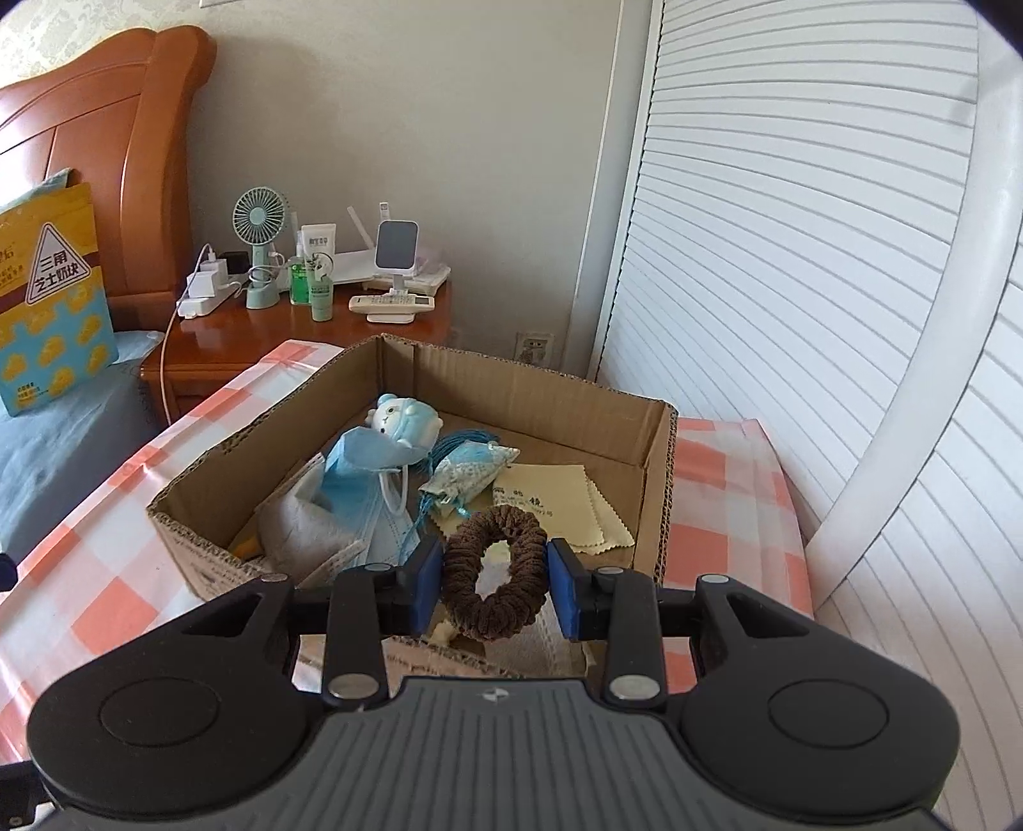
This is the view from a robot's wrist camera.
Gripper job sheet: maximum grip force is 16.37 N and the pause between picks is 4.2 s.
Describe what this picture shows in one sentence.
A gripper holds a fuzzy brown ring-shaped band in front of an open cardboard box of small items, with a bed, a wooden nightstand and a white slatted door around it.
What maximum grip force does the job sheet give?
The maximum grip force is 16.37 N.
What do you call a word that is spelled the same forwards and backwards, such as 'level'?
It is called a palindrome.
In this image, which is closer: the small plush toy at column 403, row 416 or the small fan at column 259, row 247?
the small plush toy
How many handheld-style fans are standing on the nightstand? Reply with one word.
One
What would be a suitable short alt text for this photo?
A robotic gripper holds a brown fuzzy band by an open cardboard box in a bedroom.
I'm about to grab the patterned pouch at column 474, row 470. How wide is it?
~1.4 inches
